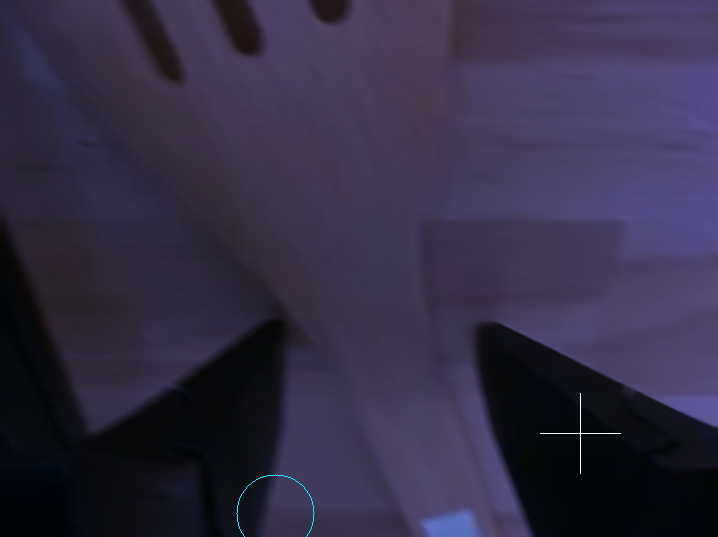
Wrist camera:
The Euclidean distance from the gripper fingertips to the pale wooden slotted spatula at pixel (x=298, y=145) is 0.05 metres.
